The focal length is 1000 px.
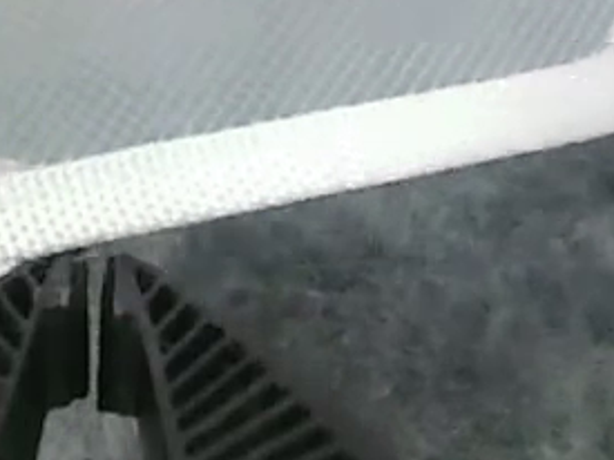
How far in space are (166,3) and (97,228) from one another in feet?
0.156

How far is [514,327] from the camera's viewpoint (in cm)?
14.9

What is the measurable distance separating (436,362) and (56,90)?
67mm

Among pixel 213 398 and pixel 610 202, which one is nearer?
pixel 213 398

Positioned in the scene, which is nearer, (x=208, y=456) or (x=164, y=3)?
(x=208, y=456)

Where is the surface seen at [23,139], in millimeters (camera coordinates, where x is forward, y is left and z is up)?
(143, 41, 13)

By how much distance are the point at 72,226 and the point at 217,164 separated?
0.018 meters

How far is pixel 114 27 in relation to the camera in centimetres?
14.6

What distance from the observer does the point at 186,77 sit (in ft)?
0.481

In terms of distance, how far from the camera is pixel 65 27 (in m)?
0.145

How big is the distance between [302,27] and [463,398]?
2.25 inches

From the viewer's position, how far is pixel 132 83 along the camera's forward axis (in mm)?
146

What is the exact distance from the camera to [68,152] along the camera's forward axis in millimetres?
143

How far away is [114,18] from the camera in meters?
0.146

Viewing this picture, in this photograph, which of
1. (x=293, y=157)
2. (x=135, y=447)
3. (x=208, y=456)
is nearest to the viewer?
(x=208, y=456)

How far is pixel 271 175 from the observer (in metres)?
0.118

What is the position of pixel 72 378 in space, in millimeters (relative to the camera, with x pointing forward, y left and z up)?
(120, 28, -18)

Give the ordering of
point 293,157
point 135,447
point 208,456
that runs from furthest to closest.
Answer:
point 135,447, point 293,157, point 208,456

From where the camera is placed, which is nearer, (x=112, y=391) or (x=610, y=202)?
(x=112, y=391)

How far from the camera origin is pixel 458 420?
14.8 cm

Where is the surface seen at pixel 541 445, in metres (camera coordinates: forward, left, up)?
(0.148, -0.031, -0.029)

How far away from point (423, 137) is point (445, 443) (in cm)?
4.7
